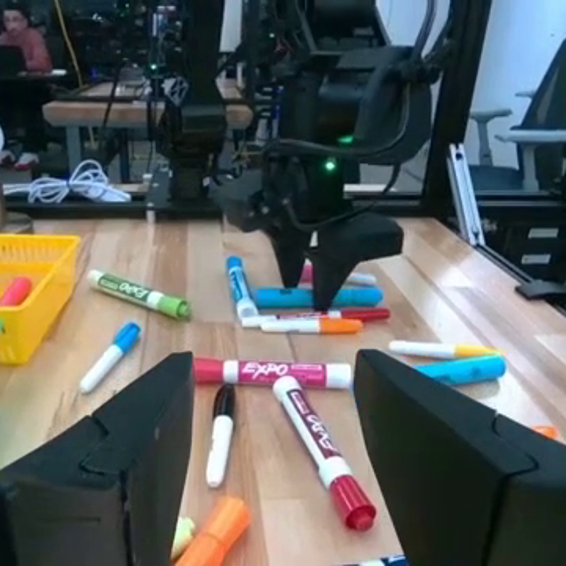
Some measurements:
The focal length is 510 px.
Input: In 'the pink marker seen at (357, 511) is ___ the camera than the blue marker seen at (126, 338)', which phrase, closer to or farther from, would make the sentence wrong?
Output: Farther from.
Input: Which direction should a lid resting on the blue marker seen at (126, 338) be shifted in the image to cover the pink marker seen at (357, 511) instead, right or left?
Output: Right.
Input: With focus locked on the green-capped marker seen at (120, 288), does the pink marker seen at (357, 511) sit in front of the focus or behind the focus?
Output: In front of the focus.
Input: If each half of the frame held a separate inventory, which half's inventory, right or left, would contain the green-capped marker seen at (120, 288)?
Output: Left.
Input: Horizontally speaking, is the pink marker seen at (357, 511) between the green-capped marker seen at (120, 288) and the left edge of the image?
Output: No.
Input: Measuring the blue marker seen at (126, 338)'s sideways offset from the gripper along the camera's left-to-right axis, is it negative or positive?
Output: Negative.
